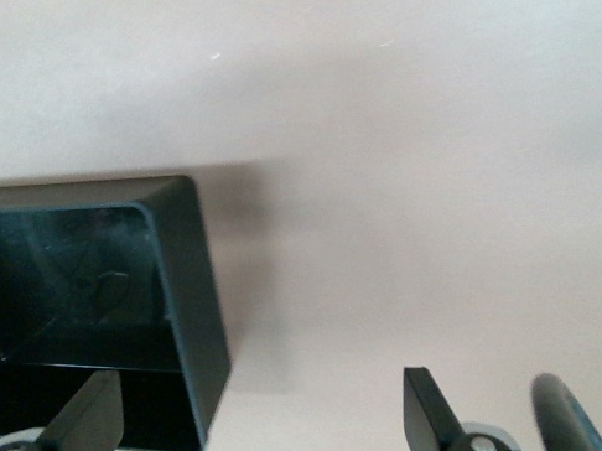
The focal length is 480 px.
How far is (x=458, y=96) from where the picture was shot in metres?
0.371

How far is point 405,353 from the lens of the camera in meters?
0.472

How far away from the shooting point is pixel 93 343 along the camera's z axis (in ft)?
1.663

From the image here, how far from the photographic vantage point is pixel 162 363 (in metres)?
0.501

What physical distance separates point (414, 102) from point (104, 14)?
0.911 ft

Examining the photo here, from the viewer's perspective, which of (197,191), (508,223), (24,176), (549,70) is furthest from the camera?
(24,176)

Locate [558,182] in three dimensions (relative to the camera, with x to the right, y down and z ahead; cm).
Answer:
(20.4, -3.4, 38.0)

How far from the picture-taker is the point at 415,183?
40.5cm

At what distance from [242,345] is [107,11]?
0.346 metres

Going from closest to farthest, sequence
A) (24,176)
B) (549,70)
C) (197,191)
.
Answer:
(549,70) < (197,191) < (24,176)

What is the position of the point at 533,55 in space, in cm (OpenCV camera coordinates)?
(17.2, -12.6, 34.9)

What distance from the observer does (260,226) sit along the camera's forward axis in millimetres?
453

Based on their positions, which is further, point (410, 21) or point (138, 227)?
point (138, 227)

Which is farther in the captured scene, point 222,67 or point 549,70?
point 222,67

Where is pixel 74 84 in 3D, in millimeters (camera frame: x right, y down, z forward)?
(-211, -131, 437)

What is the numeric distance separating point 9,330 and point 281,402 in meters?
0.304

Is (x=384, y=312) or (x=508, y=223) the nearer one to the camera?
(x=508, y=223)

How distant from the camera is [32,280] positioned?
49.0 centimetres

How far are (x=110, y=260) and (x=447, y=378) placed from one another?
1.141ft

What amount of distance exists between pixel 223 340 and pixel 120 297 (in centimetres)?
11.2

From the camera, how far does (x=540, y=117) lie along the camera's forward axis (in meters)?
0.364

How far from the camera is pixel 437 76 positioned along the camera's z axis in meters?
0.368

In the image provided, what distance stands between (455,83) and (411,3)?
0.069m
